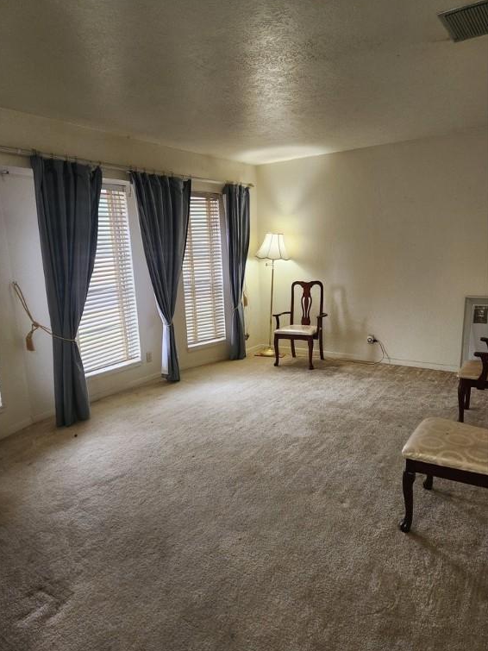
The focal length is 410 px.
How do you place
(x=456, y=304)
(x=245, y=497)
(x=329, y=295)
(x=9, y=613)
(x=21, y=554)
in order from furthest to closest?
(x=329, y=295) > (x=456, y=304) > (x=245, y=497) > (x=21, y=554) > (x=9, y=613)

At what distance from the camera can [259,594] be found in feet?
5.84

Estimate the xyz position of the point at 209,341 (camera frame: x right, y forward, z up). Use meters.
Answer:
(-0.43, 5.21, -0.20)

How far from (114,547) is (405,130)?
4.20 metres

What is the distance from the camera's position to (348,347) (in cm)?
525

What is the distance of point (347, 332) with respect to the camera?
5226 mm

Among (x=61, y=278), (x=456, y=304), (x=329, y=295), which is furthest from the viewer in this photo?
(x=329, y=295)

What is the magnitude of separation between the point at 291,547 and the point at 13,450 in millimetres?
2221

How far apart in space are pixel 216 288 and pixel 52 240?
7.37 feet

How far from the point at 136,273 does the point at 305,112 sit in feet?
7.18

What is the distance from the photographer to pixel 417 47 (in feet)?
7.34

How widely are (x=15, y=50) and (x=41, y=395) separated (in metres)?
2.56

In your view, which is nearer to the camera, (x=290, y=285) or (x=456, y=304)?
(x=456, y=304)

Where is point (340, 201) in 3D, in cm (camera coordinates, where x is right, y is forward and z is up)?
(117, 500, 150)

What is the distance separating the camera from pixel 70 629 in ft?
5.40

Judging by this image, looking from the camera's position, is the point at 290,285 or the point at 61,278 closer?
the point at 61,278

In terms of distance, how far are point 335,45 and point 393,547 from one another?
2.57 metres

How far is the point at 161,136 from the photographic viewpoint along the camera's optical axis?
3914 mm

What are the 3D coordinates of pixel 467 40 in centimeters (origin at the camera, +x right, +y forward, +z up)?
(117, 217, 149)

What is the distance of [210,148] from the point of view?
4478mm

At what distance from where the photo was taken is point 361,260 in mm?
4990

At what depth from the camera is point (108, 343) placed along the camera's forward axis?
406 centimetres

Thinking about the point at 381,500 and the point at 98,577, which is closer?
the point at 98,577
